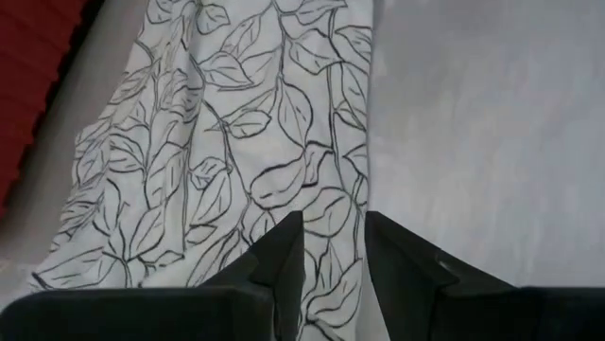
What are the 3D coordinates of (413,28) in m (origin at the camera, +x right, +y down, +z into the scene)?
(0.074, -0.099, 0.209)

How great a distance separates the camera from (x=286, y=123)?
0.217 meters

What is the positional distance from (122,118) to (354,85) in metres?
0.206

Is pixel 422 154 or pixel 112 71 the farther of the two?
pixel 112 71

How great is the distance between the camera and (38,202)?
0.914 ft

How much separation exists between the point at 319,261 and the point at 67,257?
18.7 cm

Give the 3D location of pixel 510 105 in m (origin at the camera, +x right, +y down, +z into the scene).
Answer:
(0.118, -0.039, 0.174)

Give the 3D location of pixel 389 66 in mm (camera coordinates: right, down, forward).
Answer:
(57, -72, 206)

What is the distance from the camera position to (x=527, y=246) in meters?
0.151

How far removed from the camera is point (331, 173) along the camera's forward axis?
0.641ft

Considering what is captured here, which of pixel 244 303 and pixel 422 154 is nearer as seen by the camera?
pixel 244 303

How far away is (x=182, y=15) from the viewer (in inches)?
11.40

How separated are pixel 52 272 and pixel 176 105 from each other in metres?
0.152

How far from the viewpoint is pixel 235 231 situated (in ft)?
0.660

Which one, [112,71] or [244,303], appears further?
[112,71]

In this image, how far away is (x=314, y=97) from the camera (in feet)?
0.712

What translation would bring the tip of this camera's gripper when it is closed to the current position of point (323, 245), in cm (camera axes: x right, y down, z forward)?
(0.1, 2.4, 7.3)

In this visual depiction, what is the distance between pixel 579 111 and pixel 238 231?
0.207m

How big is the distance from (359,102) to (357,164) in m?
0.043

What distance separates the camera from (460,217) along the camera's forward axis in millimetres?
165

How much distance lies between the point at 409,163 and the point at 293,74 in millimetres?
109

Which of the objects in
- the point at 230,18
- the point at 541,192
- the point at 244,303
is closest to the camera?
the point at 244,303

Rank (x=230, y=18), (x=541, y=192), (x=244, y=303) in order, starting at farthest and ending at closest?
1. (x=230, y=18)
2. (x=541, y=192)
3. (x=244, y=303)

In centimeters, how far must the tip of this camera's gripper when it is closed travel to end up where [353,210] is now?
7.7

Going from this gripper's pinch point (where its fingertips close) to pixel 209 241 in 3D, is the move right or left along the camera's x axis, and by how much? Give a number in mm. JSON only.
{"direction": "left", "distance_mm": 74}

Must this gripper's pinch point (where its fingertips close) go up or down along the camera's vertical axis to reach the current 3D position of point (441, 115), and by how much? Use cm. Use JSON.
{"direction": "up", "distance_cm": 5.4}

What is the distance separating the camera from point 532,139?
0.165 metres
